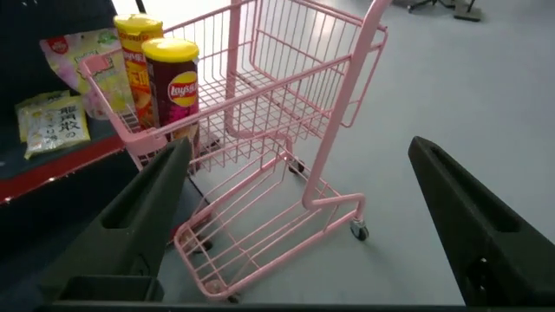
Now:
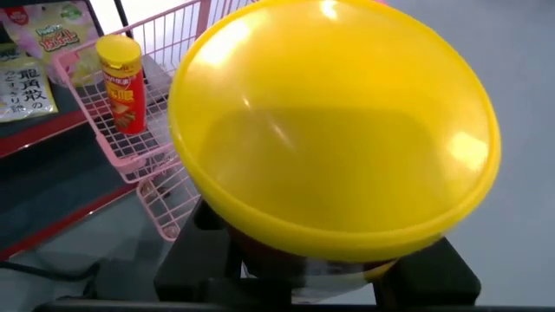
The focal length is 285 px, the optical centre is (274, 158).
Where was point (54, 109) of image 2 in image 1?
[86, 137]
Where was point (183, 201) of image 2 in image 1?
[225, 248]
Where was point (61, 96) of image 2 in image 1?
[95, 127]
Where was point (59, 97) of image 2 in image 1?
[93, 127]
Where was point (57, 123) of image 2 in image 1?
[88, 153]
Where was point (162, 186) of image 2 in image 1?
[202, 234]
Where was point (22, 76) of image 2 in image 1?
[62, 112]
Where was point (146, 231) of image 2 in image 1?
[186, 293]
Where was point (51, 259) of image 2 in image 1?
out of view
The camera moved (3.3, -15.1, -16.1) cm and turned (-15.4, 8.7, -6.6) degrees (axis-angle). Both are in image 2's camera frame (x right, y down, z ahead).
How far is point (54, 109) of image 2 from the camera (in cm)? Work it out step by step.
Match in image 1: (86, 137)
Lens distortion: small
Without the rotation = (86, 137) rotated by (15.4, -8.7, 6.6) degrees = (8, 18)
Disparity in y = 18 - 109 = -91 px
Pixels from centre = 18 - 158 = -140 px
Depth = (focal length * move down - pixels from centre * move ahead) / disparity = (285 * (-15.1) - (-140) * (-16.1)) / (-91) = (-4303.5 - 2254) / (-91) = -6557.5 / (-91) = 72.1 cm
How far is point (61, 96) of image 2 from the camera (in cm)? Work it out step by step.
Match in image 1: (95, 127)
Lens distortion: small
Without the rotation = (95, 127) rotated by (15.4, -8.7, 6.6) degrees = (19, 7)
Disparity in y = 7 - 96 = -89 px
Pixels from centre = 7 - 158 = -151 px
Depth = (focal length * move down - pixels from centre * move ahead) / disparity = (285 * (-15.1) - (-151) * (-16.1)) / (-89) = (-4303.5 - 2431.1) / (-89) = -6734.6 / (-89) = 75.7 cm
